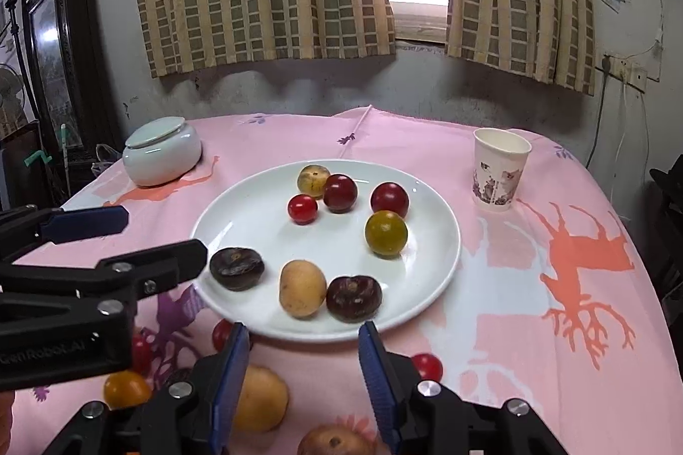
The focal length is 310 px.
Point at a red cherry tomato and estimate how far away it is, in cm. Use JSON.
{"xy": [389, 195], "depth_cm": 29.3}
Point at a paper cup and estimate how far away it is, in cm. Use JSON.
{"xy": [501, 152], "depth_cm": 26.0}
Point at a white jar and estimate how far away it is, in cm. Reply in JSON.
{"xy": [163, 150], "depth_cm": 42.0}
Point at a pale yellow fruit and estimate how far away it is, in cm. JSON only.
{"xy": [263, 394], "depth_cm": 17.4}
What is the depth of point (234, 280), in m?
0.251
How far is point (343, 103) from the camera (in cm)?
94.7
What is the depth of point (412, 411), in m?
0.067
